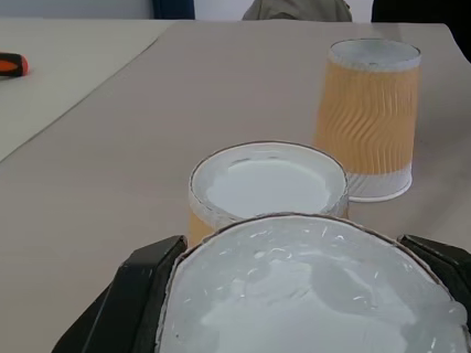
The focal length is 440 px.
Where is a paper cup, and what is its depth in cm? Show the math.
Pixel: (366, 125)
Edge pixels: (359, 201), (373, 39)
Size in pixels = √((373 − 359)² + (201 − 39)²) = 163 px
True size ≈ 9.7 cm
Depth = focal length × true size / size in pixels = 440 × 9.7 / 163 = 26.2 cm
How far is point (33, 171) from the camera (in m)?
0.315
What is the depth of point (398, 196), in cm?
27.4
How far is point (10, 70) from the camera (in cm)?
47.2
